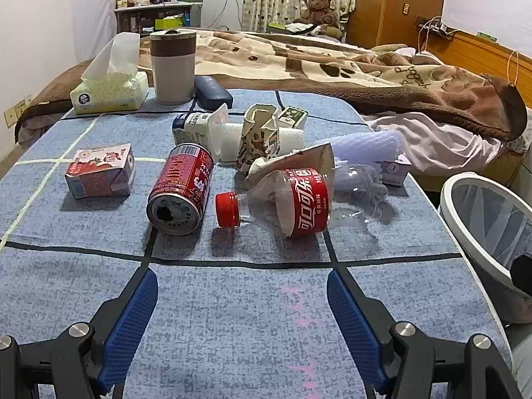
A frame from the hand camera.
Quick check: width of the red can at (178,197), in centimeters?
4.7 centimeters
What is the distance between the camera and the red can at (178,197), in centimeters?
23.2 centimeters
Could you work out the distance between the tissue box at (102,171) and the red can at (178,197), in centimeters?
10.3 centimeters
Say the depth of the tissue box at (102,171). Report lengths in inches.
10.7 inches
